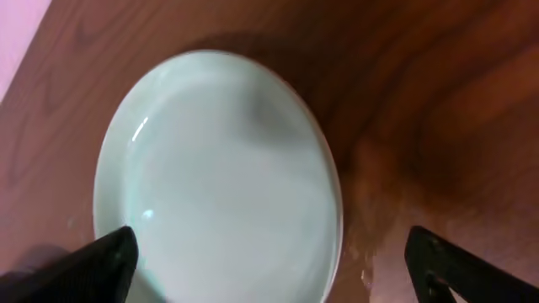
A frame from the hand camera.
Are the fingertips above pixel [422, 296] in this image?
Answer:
Yes.
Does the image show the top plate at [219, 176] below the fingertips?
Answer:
No.
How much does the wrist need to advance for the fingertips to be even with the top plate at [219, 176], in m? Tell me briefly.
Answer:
Approximately 0.080 metres.
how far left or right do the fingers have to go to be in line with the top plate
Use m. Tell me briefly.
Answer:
0.031 metres to the left or so.
